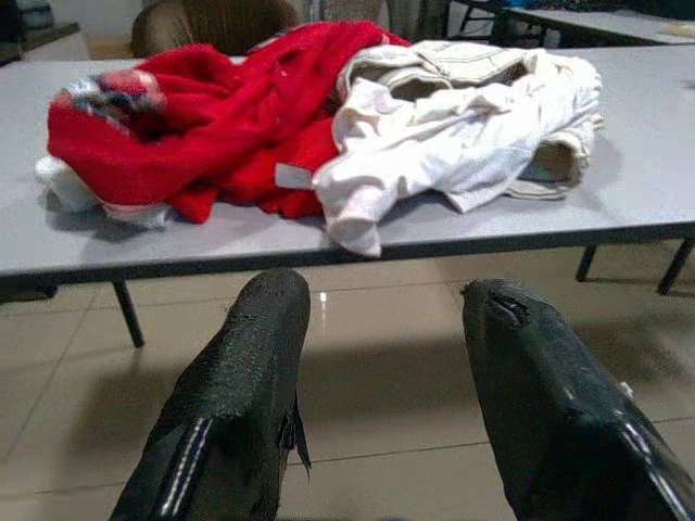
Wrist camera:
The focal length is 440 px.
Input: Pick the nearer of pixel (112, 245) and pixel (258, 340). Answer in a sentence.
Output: Comparing how far pixel (112, 245) and pixel (258, 340) are from the camera, the nearer is pixel (258, 340).
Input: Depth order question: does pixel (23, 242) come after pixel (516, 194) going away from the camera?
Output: no
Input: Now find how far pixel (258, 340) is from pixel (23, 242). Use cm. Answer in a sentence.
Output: From pixel (23, 242) to pixel (258, 340) it is 30.6 cm.
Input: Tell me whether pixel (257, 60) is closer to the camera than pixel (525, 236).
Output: no
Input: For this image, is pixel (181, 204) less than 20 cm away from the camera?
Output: no
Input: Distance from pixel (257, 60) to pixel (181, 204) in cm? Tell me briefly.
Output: Straight-line distance, pixel (181, 204) to pixel (257, 60): 19.6 cm.
